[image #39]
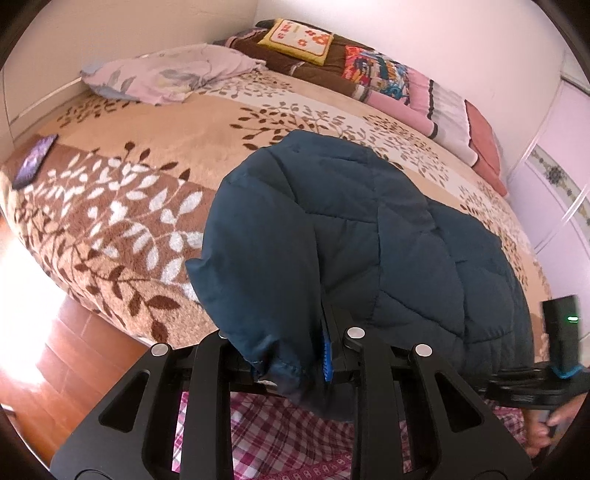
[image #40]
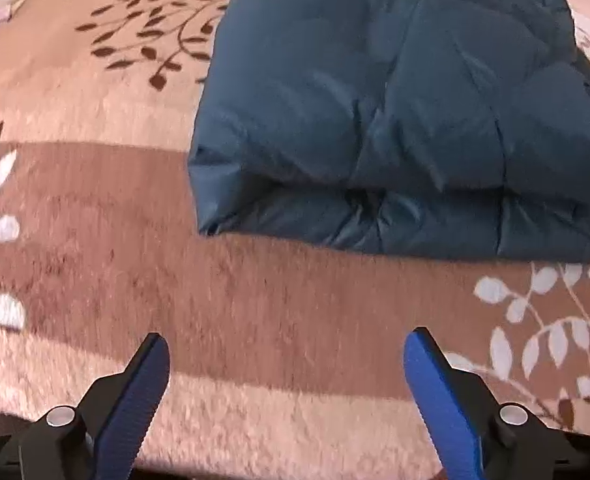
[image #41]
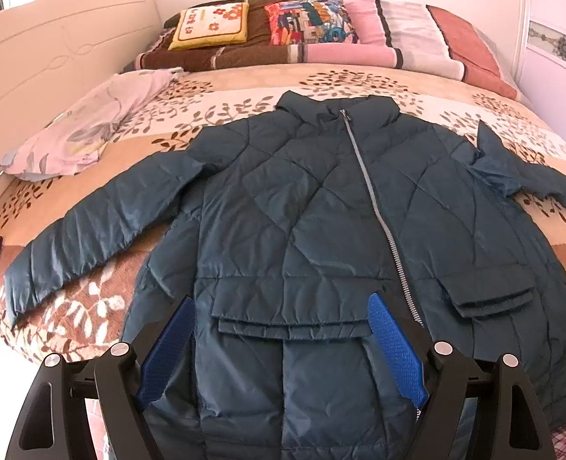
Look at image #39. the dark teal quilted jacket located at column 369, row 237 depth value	17.9 centimeters
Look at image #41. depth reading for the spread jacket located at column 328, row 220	28.2 centimeters
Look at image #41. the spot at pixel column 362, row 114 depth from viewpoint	45.2 centimeters
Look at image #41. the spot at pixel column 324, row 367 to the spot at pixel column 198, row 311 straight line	11.5 centimeters
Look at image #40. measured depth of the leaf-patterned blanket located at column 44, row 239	19.8 centimeters
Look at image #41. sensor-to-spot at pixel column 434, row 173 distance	32.5 centimeters
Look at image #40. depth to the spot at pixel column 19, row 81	27.6 centimeters
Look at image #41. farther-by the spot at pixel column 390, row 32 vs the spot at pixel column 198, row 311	64.1 centimeters
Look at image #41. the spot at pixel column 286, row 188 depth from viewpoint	31.1 centimeters
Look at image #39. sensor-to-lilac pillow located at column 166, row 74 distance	37.0 centimeters
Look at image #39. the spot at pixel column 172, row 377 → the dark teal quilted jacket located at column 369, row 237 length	16.7 centimeters
